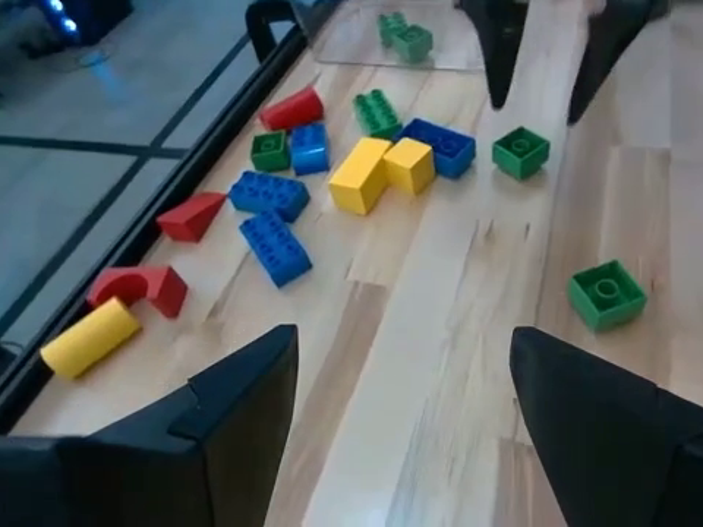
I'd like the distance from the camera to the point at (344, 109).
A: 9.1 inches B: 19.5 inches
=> B
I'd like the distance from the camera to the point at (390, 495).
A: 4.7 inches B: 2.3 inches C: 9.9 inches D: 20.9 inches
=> C
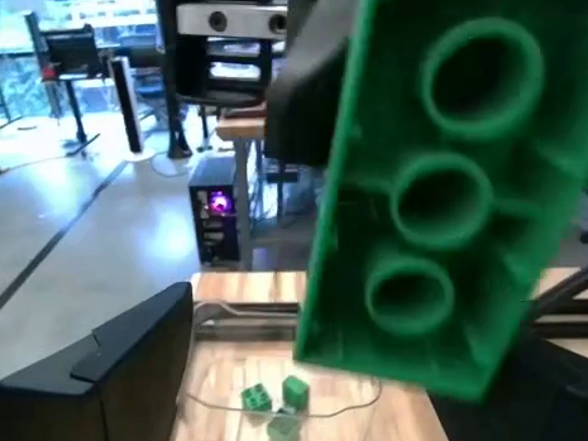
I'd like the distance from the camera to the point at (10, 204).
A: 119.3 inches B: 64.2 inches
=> A
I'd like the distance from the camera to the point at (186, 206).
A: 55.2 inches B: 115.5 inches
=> B
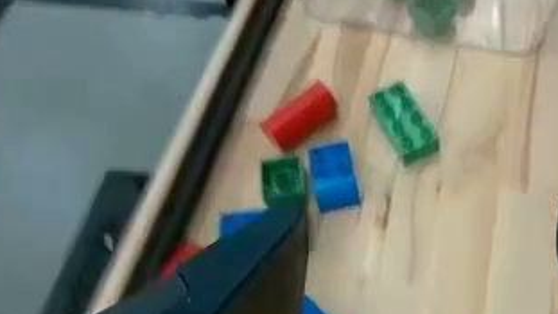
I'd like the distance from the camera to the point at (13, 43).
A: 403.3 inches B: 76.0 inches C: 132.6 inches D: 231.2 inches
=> B
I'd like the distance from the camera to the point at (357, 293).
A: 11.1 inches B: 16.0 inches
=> B
